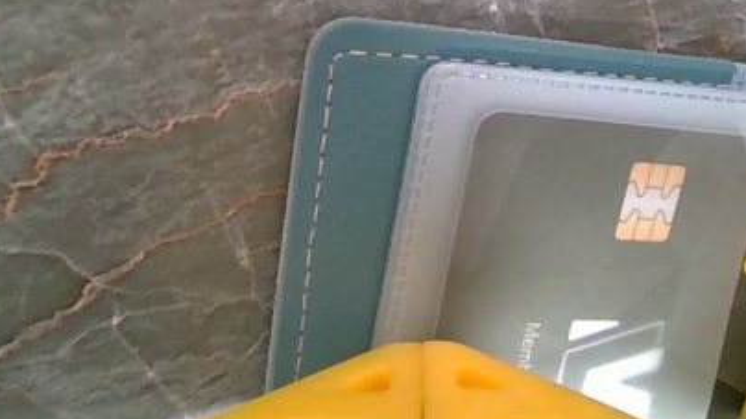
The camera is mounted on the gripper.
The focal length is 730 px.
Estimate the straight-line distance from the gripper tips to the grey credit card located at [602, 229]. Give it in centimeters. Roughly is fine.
Looks like 3 centimetres.
